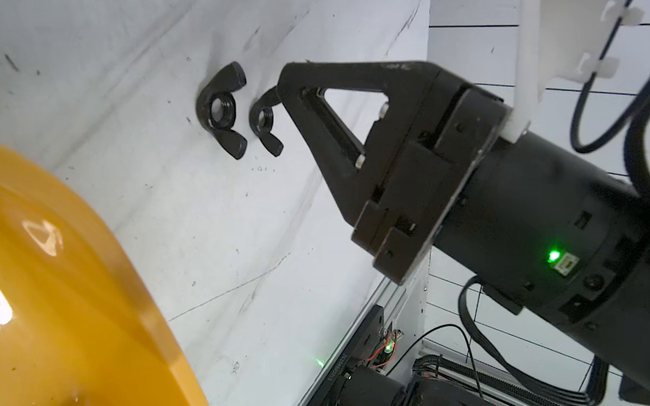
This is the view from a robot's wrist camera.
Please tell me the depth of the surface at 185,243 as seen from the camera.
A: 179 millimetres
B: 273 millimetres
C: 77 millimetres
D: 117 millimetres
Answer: A
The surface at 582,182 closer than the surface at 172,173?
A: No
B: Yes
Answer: B
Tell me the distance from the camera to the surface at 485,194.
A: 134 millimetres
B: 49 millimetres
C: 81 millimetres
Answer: A
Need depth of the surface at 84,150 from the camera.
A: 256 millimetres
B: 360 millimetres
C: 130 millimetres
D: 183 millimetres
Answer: C
